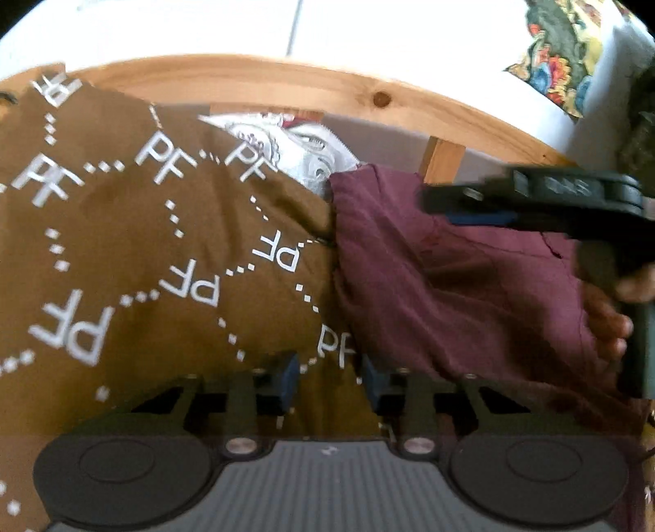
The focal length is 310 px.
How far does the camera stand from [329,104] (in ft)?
0.925

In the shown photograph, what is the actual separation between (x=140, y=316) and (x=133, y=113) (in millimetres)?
129

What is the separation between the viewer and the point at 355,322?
7.48 inches

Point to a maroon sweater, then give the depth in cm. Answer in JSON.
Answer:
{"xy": [458, 287], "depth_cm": 24.1}

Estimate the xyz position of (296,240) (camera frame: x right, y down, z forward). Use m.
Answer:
(-0.025, -0.031, 0.218)

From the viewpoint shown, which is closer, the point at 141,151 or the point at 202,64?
the point at 141,151

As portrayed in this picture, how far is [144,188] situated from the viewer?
139 mm

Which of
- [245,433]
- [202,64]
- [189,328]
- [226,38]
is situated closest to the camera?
[245,433]

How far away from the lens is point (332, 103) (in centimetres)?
28.1

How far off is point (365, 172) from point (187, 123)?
18.7 centimetres

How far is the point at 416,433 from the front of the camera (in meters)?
0.063

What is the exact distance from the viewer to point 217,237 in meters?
0.176

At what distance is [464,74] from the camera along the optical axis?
32.8 centimetres

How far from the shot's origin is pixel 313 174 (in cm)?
26.9

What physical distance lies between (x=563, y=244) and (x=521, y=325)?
23.8 cm

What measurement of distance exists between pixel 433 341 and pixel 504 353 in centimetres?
7.0

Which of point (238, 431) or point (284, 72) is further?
point (284, 72)

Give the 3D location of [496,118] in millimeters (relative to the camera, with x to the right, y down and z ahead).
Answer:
(221, -220, 319)
